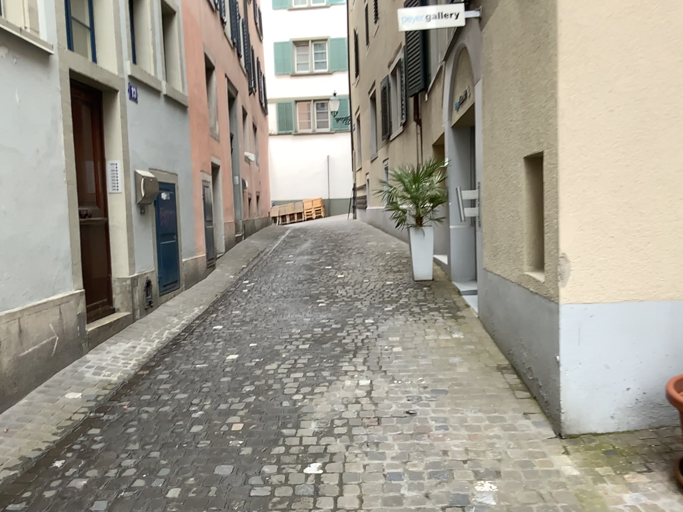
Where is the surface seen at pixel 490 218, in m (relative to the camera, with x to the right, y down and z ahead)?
(1.20, -0.30, 4.82)

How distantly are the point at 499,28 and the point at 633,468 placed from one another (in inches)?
120

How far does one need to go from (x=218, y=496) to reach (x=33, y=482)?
971 millimetres

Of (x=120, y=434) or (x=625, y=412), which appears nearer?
(x=625, y=412)

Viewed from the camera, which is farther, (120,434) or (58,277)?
(58,277)

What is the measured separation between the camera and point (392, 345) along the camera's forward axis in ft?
16.4

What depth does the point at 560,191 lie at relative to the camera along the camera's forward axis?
307 cm

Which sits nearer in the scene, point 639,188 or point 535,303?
point 639,188

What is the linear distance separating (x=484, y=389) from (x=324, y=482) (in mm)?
1500

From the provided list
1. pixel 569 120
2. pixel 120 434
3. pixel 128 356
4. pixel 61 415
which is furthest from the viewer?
pixel 128 356

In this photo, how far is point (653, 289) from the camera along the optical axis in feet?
10.4

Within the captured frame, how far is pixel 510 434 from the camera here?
3.25 metres

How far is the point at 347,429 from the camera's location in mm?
3388

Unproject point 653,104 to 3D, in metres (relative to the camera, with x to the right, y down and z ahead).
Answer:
(1.60, -0.78, 3.08)

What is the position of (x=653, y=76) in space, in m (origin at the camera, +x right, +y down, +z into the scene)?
(1.60, -0.92, 3.07)

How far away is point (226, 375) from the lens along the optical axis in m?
4.42

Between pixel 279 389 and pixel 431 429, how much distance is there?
1.17 m

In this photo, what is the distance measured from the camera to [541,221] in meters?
3.42

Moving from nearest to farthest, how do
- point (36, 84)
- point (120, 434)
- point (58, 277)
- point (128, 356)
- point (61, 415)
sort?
1. point (120, 434)
2. point (61, 415)
3. point (36, 84)
4. point (58, 277)
5. point (128, 356)

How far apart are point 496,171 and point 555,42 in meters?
1.59

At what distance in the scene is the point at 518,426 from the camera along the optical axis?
334 cm

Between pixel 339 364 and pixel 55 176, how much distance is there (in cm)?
256

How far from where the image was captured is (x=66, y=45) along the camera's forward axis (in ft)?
15.6
